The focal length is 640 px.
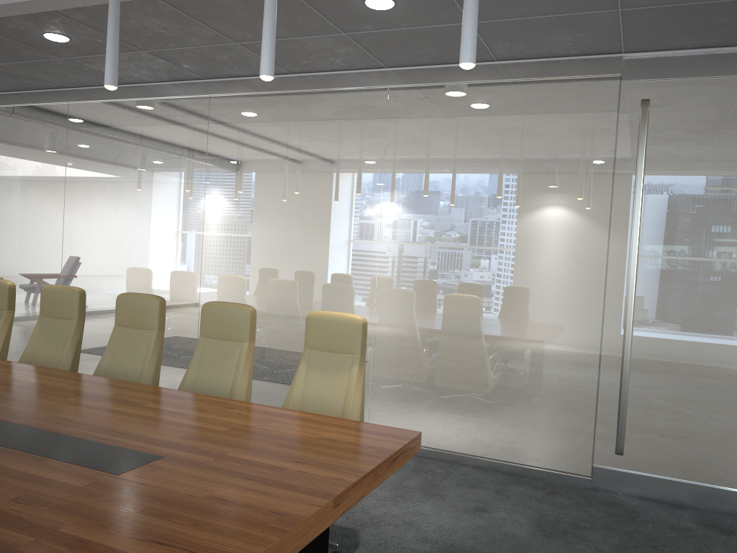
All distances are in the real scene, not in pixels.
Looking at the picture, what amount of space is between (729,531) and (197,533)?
13.5 feet

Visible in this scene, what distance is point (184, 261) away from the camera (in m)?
6.79

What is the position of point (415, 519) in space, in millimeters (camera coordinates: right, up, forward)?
(325, -1673, 4396)

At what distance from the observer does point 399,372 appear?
585 centimetres

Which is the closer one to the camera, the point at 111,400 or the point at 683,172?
the point at 111,400

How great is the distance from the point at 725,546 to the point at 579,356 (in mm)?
1638

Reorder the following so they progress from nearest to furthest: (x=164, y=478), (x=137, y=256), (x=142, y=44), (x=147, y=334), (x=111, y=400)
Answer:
(x=164, y=478), (x=111, y=400), (x=147, y=334), (x=142, y=44), (x=137, y=256)

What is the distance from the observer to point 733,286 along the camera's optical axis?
483 cm

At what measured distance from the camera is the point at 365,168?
5.96 metres

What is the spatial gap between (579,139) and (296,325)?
122 inches

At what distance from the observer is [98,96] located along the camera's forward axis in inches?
284

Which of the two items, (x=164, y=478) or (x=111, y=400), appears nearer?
(x=164, y=478)

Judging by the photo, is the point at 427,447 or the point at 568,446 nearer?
the point at 568,446

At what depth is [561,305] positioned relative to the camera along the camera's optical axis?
17.3ft

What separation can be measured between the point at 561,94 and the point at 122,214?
4783 millimetres

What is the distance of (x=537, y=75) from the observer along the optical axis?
531cm

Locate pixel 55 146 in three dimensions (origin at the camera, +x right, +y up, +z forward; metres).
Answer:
(-3.69, 1.53, 7.51)

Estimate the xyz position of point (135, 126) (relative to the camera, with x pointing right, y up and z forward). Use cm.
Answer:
(-257, 165, 703)

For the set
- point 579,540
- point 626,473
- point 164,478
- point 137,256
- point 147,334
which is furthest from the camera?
point 137,256

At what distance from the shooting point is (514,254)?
214 inches

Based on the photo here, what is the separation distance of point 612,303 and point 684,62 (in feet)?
6.36

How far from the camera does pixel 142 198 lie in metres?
7.01

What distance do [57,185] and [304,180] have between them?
331 centimetres
